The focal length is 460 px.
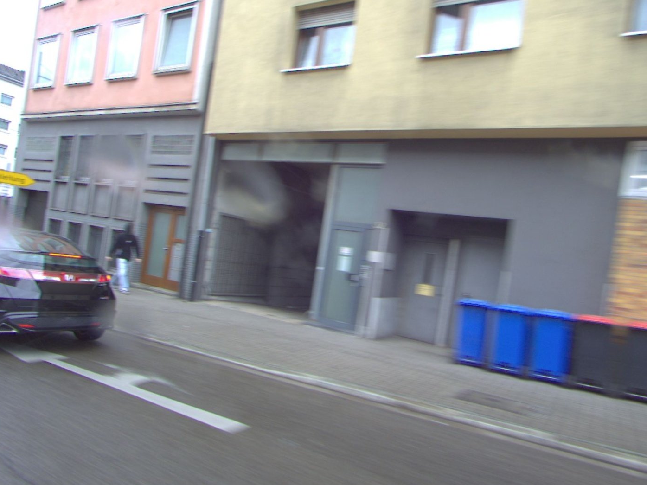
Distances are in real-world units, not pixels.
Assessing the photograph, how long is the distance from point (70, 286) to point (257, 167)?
8.01 m

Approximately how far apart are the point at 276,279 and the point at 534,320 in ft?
28.4

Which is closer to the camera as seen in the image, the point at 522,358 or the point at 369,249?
the point at 522,358

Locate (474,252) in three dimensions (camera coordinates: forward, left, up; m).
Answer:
(8.73, -2.93, -0.18)

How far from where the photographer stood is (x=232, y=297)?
507 inches

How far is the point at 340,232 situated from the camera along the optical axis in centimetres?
987

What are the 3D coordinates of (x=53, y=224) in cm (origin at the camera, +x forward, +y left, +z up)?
(1641, 925, 56)

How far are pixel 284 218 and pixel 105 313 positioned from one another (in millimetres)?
8626

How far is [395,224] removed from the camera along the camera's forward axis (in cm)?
929

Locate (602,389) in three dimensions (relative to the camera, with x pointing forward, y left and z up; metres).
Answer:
(6.10, -3.92, -1.98)

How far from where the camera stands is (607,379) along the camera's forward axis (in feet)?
19.9

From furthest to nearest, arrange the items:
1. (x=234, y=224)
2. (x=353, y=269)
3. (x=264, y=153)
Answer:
(x=234, y=224) > (x=264, y=153) > (x=353, y=269)

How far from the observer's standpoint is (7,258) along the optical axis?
5.49 metres

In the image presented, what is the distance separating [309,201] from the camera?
1526 centimetres

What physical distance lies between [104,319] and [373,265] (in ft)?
16.3

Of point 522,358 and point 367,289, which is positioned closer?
point 522,358

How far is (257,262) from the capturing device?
1354 centimetres

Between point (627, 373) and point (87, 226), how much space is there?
585 inches

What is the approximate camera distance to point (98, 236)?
1470 centimetres

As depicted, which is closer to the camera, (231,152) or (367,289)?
(367,289)

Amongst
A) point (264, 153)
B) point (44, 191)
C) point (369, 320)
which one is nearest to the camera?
point (369, 320)

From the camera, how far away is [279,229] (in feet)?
46.6

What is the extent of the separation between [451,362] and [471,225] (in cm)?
271
